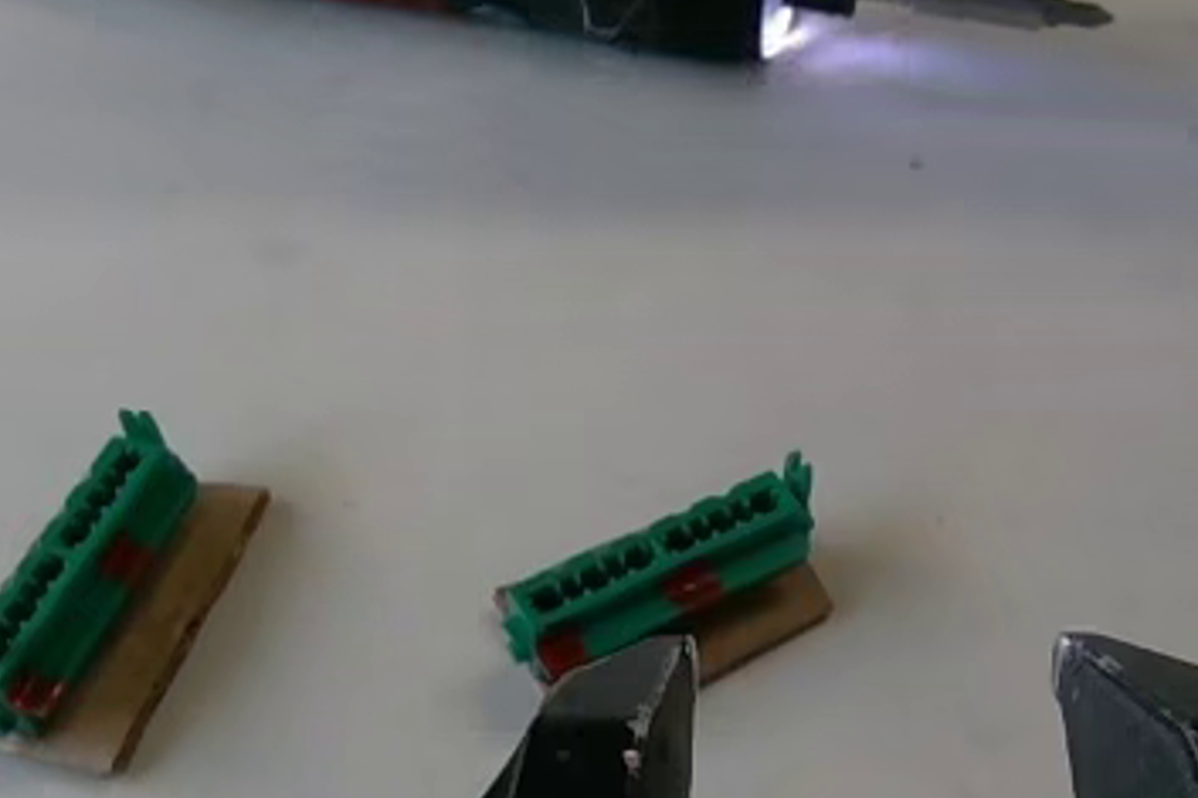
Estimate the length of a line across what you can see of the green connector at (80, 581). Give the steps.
Actual span ≈ 1.4 cm
Edge pixels: (33, 548), (122, 611)
Span in pixels = √((122 - 33)² + (611 - 548)²) = 109 px
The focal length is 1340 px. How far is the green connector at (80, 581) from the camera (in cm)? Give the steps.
Distance from the camera = focal length × actual span / span in pixels = 1340 × 1.4 / 109 = 17.2 cm
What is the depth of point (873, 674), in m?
0.199
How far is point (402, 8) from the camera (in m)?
0.287
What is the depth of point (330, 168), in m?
0.260
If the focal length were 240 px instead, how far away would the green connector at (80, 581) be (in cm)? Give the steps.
Distance from the camera = focal length × actual span / span in pixels = 240 × 1.4 / 109 = 3.1 cm
